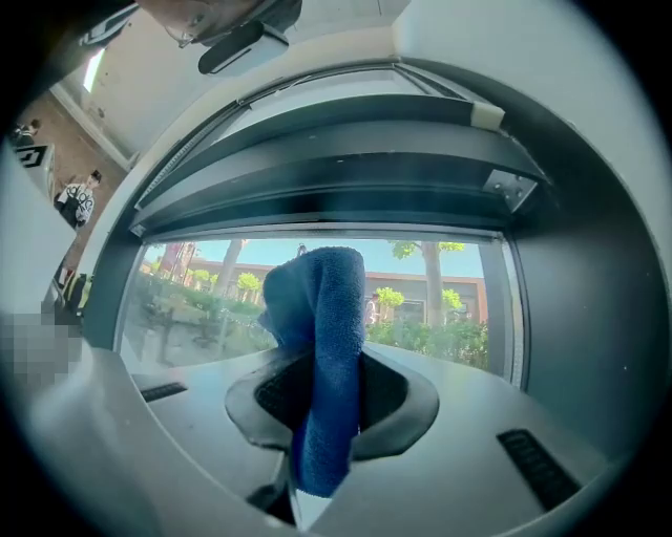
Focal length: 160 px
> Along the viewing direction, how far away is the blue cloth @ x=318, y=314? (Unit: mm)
~92 mm.
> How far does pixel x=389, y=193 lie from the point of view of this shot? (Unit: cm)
~14.4 cm.
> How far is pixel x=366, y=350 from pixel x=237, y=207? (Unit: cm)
~23.7 cm.
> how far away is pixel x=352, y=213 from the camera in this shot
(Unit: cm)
~15.8 cm.
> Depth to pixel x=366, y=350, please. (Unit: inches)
~3.2 in.
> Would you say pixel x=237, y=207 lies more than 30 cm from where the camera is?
No.
